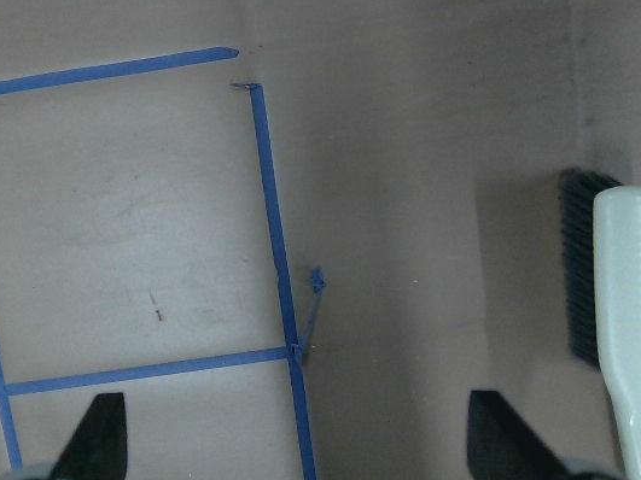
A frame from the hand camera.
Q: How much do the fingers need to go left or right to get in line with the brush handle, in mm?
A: right: 227
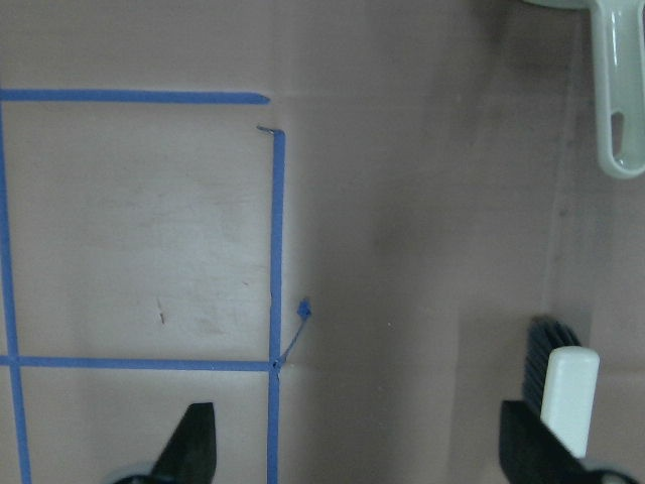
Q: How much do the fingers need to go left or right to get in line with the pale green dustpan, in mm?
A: right: 183
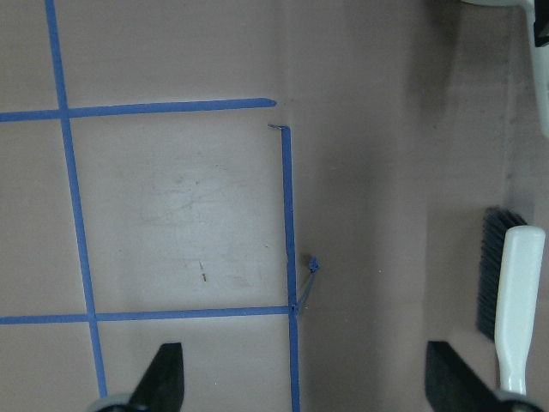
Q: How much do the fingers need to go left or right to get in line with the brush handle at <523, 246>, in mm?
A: right: 232
